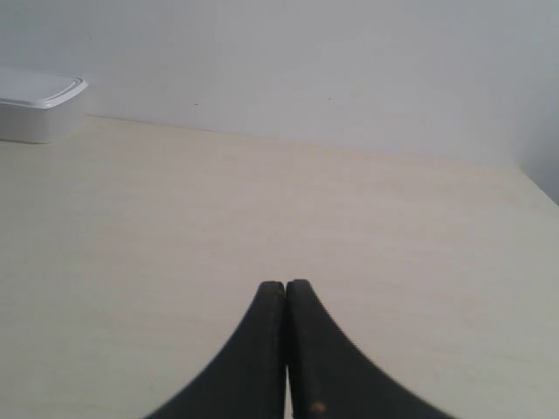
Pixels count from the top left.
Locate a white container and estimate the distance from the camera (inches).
(37,106), 21.6 in

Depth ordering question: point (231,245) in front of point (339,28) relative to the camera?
Yes

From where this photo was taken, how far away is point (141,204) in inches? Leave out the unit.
19.0

